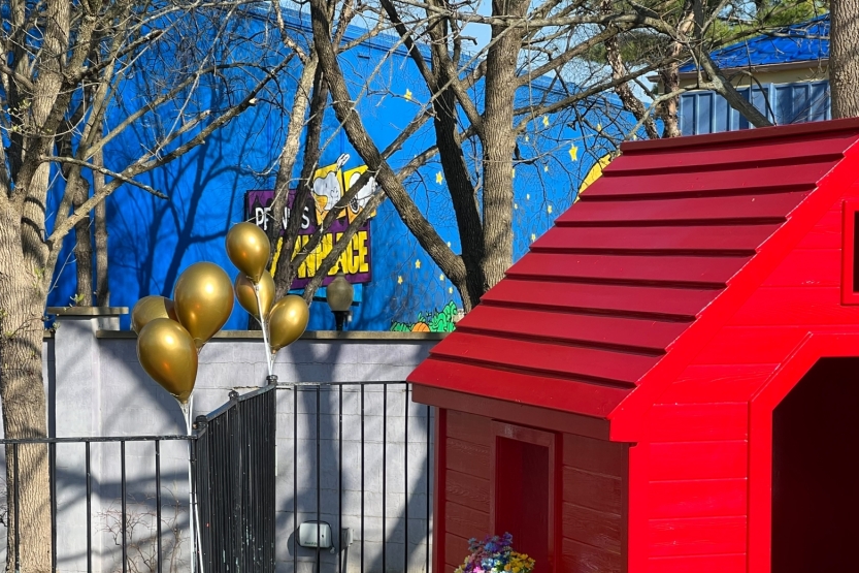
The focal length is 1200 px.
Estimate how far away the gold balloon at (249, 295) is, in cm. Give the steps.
Edges: (265, 270), (265, 316)
Real size ~ 27.8 cm
Size in pixels = 316 - 270 = 46 px
Depth = focal length * real size / size in pixels = 1200 * 27.8 / 46 = 725.2 cm
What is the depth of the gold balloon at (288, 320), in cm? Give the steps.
Edges: (288, 294), (288, 344)
Real size ~ 30.8 cm
Size in pixels = 344 - 294 = 50 px
Depth = focal length * real size / size in pixels = 1200 * 30.8 / 50 = 739.2 cm
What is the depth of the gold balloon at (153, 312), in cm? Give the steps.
Edges: (131, 320), (173, 304)
Real size ~ 23.9 cm
Size in pixels = sqrt((173 - 131)**2 + (320 - 304)**2) = 45 px
Depth = focal length * real size / size in pixels = 1200 * 23.9 / 45 = 637.3 cm
